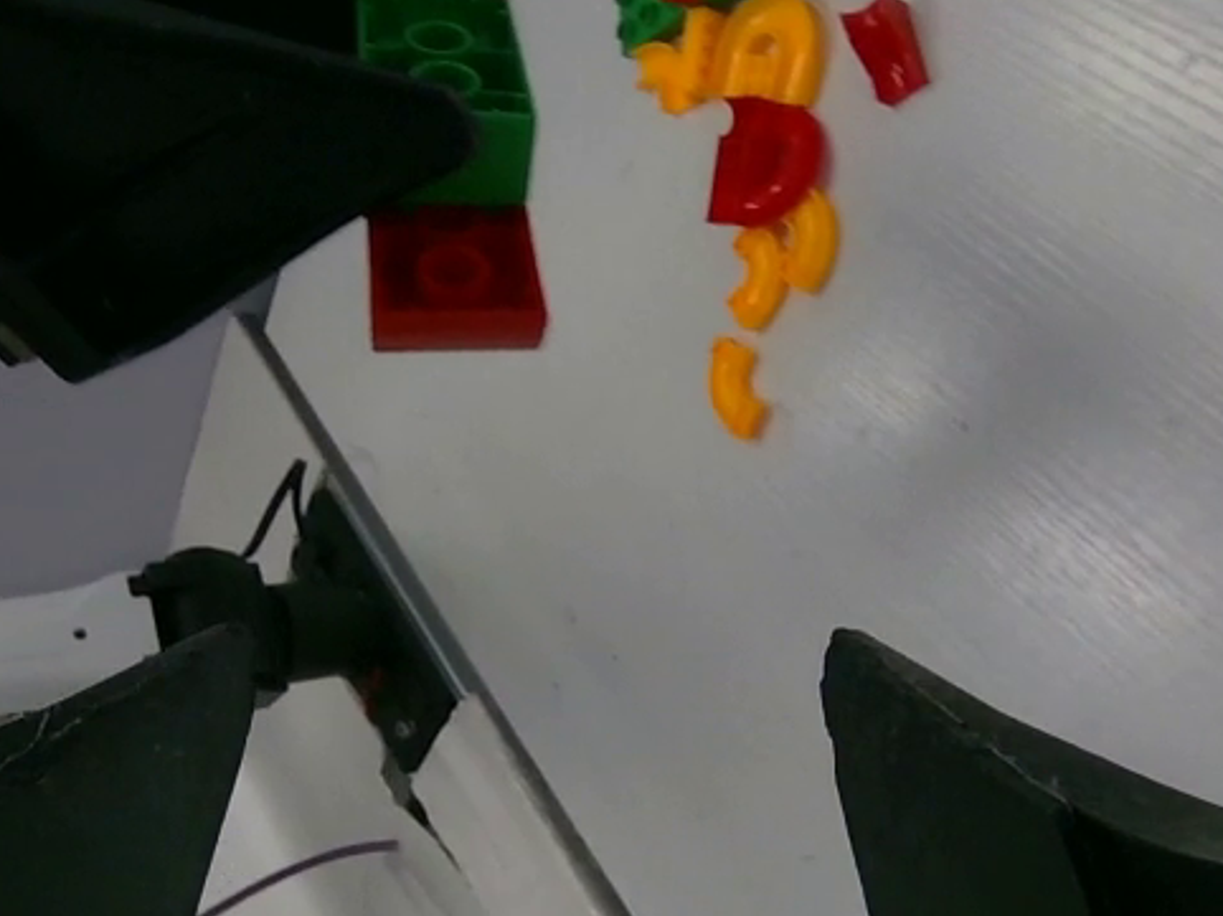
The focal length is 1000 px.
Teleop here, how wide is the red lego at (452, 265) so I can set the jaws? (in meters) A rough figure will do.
0.03
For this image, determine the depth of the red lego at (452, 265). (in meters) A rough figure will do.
0.19
